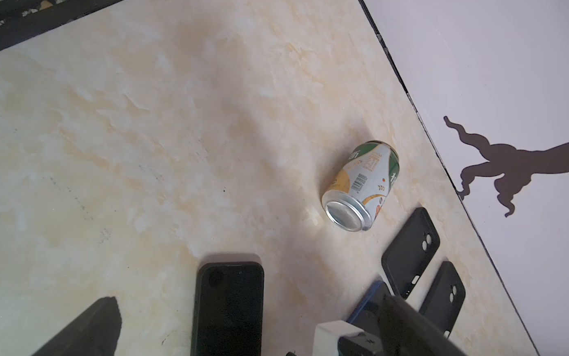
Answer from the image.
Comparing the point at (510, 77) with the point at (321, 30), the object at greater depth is the point at (510, 77).
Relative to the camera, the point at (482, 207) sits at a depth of 26.7 inches.
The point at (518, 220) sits 25.9 inches from the camera.
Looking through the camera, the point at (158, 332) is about 9.5 inches away.
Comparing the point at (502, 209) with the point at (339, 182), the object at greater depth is the point at (502, 209).
